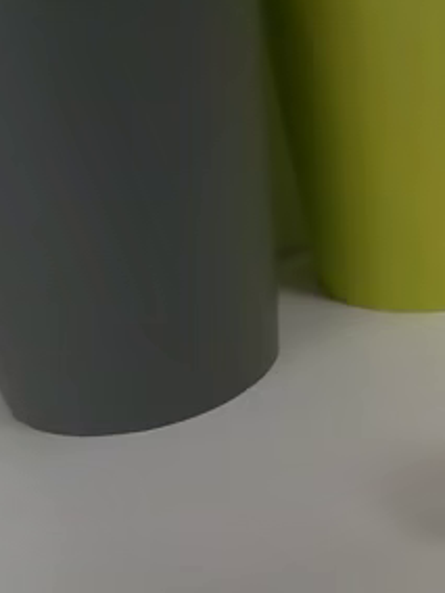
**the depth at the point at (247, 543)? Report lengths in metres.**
0.298 m

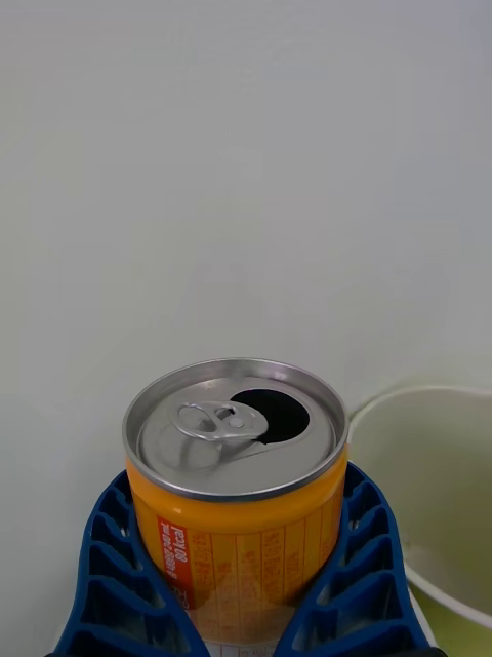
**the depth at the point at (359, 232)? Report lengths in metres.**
0.278 m

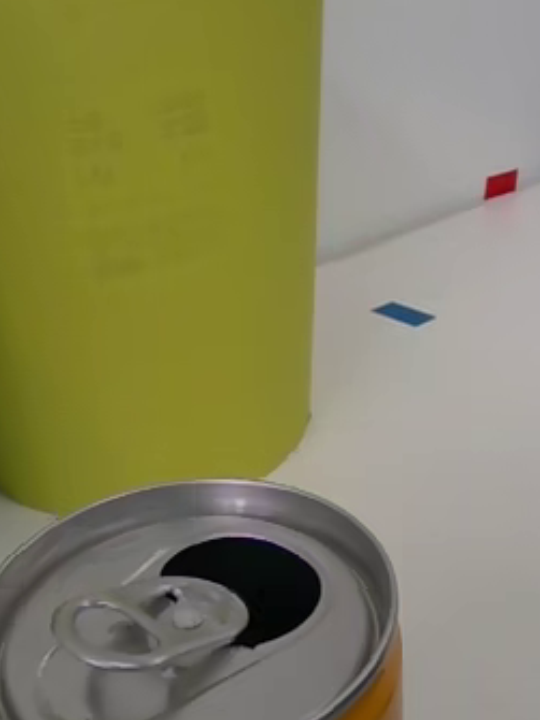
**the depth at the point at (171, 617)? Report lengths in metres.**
0.100 m

